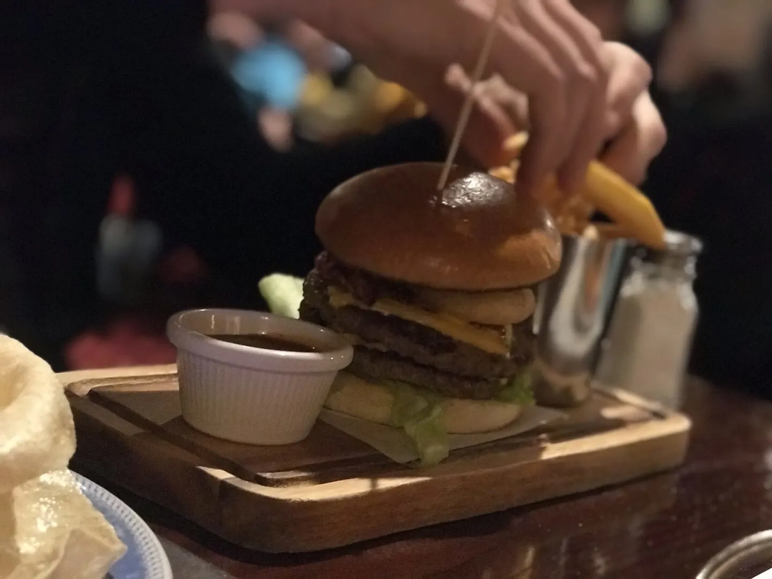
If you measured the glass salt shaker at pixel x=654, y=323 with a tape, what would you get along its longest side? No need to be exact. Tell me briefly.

Maybe 95 mm.

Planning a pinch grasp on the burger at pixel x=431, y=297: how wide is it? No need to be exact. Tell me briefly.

My estimate is 111 mm.

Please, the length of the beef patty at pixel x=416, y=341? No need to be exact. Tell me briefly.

About 97 mm.

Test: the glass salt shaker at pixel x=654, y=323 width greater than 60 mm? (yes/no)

no

